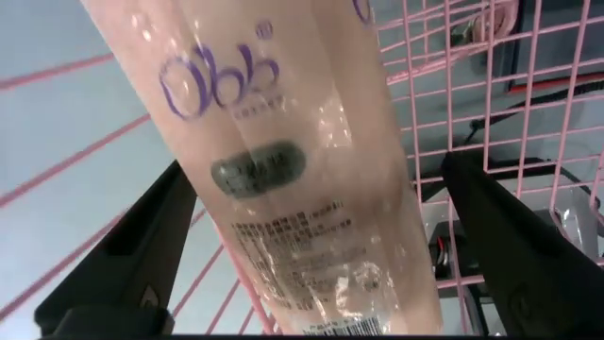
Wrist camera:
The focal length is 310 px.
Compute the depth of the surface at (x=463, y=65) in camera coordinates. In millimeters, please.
675 mm

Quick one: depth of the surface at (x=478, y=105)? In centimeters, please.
70.5 cm

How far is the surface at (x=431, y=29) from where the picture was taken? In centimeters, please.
66.4 cm

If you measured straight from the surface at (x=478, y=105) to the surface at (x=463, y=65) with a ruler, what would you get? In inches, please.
3.9 in

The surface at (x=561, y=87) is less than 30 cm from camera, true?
No

